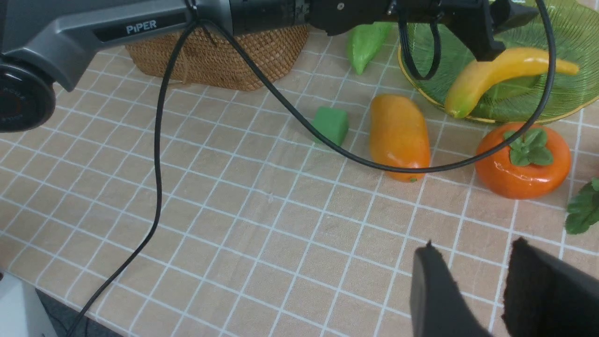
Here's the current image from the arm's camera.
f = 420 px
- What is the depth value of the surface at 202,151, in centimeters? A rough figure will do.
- Its depth is about 57 cm.
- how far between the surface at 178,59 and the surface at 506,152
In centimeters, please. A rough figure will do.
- Somewhere around 44 cm.
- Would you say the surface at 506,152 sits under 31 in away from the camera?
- Yes.
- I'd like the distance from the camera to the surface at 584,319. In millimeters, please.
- I'd say 87 mm.
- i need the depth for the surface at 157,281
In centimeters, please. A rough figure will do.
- Roughly 48 cm.
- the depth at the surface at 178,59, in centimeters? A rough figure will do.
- Estimated at 59 cm.
